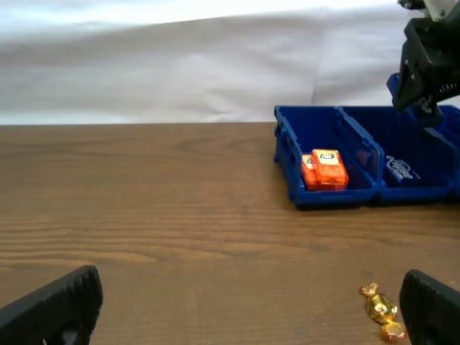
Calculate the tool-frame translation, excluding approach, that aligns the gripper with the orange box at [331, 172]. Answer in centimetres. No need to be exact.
right: 9 centimetres, down: 10 centimetres
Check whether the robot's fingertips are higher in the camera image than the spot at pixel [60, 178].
no
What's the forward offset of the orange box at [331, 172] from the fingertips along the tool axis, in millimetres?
280 millimetres
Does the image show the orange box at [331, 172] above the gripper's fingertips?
yes
